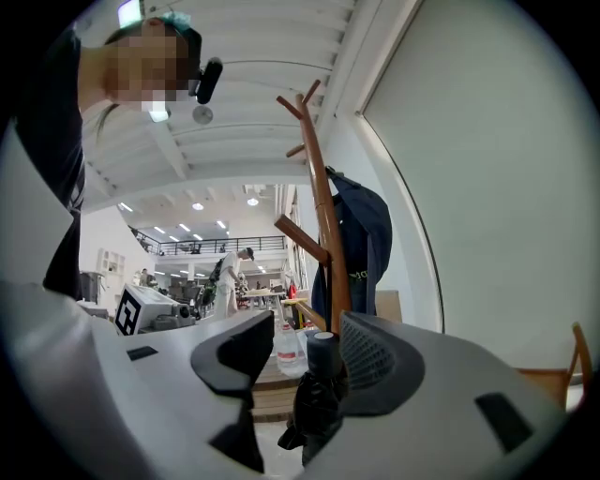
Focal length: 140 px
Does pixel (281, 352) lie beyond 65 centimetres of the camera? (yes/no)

yes

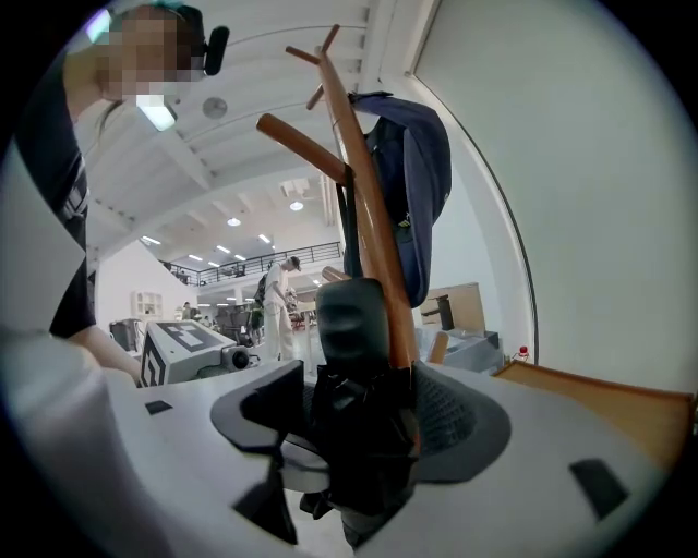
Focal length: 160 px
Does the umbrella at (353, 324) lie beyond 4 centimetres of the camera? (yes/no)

yes

